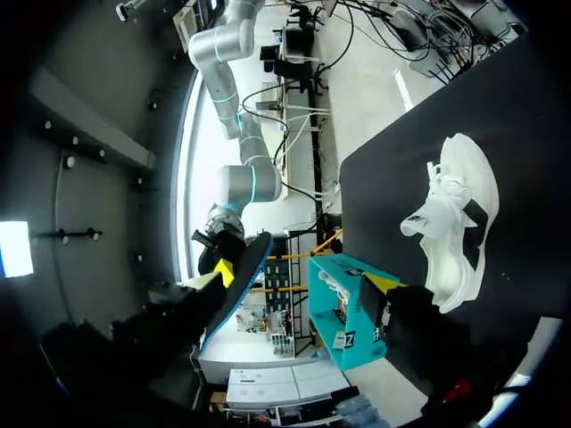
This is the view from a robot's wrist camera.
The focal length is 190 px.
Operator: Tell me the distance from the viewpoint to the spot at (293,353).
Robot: The spot at (293,353) lies at roughly 2.59 meters from the camera.
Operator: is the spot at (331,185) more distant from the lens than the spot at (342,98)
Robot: Yes
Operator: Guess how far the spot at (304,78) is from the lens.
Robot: The camera sees the spot at (304,78) at a depth of 2.55 meters.
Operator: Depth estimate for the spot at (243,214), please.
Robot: The distance between the lens and the spot at (243,214) is 3.27 meters.
